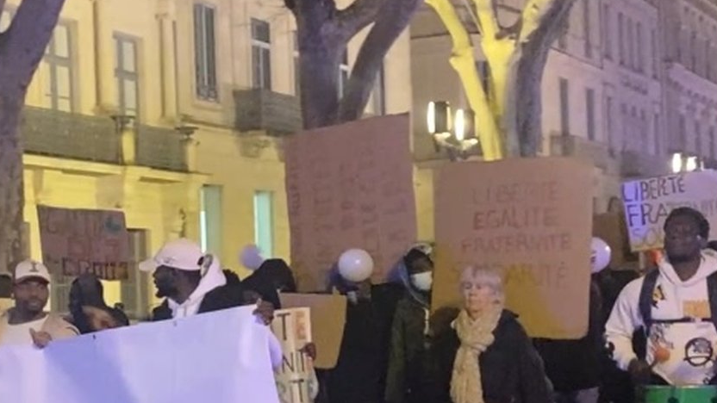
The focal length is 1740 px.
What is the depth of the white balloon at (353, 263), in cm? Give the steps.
Endpoints: (336, 265), (374, 265)
Physical span ≈ 22.3 cm
Span in pixels = 374 - 336 = 38 px
Depth = focal length · physical span / span in pixels = 1740 · 22.3 / 38 = 1021.1 cm
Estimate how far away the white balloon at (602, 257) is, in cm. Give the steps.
Endpoints: (596, 236), (596, 273)
Physical span ≈ 23.3 cm
Span in pixels = 273 - 236 = 37 px
Depth = focal length · physical span / span in pixels = 1740 · 23.3 / 37 = 1095.7 cm
